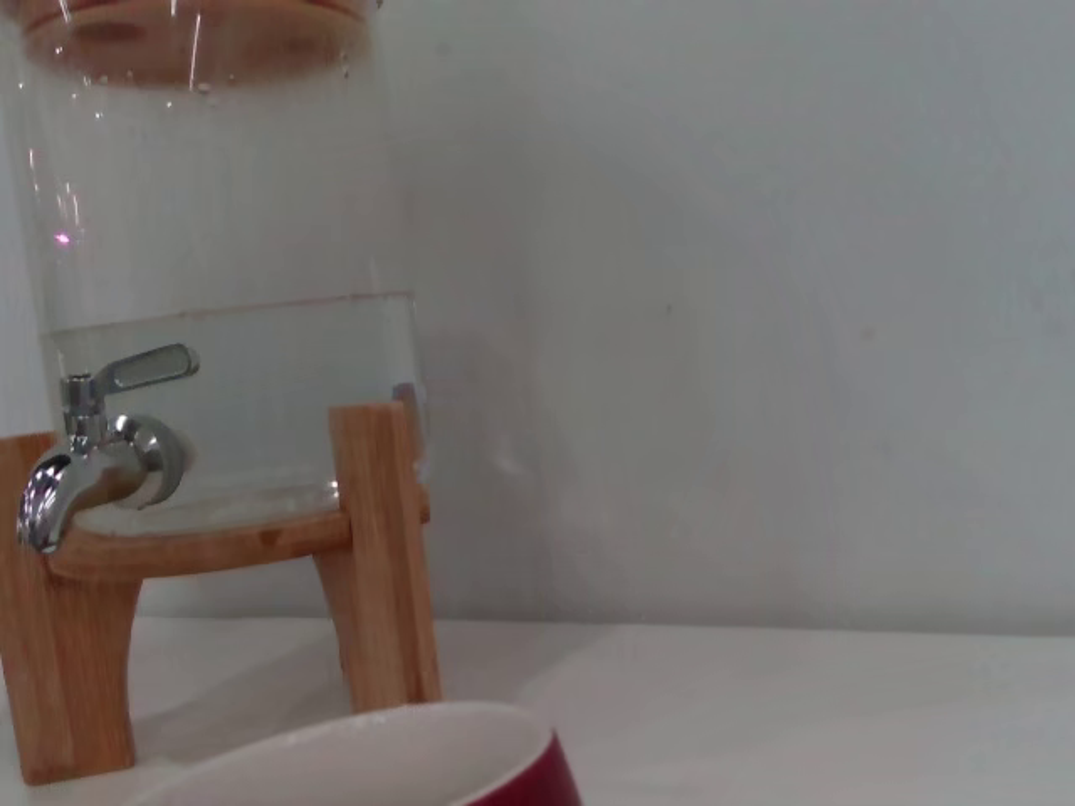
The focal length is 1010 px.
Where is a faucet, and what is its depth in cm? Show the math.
Position in the image: (93, 444)
Endpoints: (66, 432), (184, 473)
Span in pixels = √((184 − 66)² + (473 − 432)²) = 125 px
True span ≈ 4.2 cm
Distance from the camera = focal length × true span ÷ span in pixels = 1010 × 4.2 ÷ 125 = 33.9 cm
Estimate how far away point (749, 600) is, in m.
0.516
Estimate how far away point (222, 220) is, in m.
0.375
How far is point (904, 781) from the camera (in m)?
0.337
